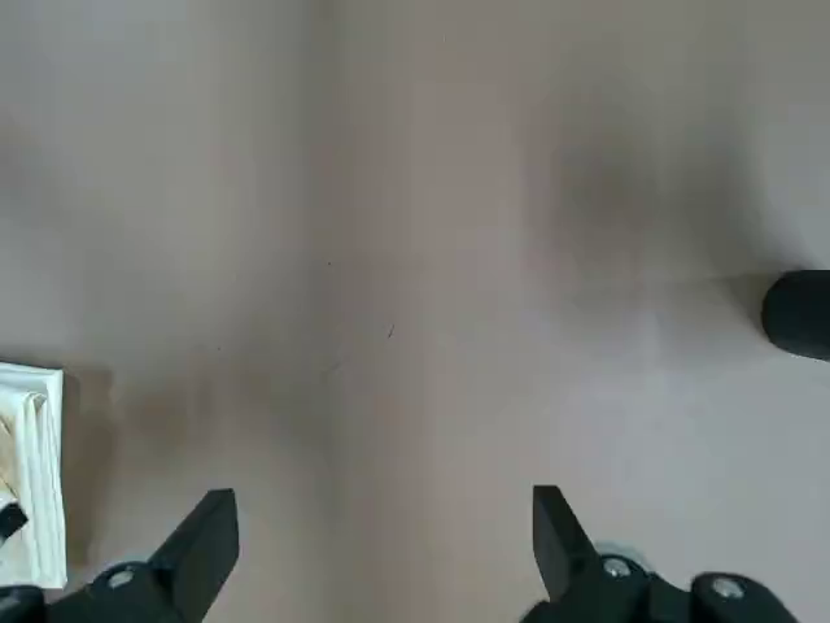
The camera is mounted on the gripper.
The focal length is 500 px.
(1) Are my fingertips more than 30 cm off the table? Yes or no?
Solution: Yes
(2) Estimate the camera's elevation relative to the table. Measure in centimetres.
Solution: 54.8
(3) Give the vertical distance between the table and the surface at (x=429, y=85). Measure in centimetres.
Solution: 0.0
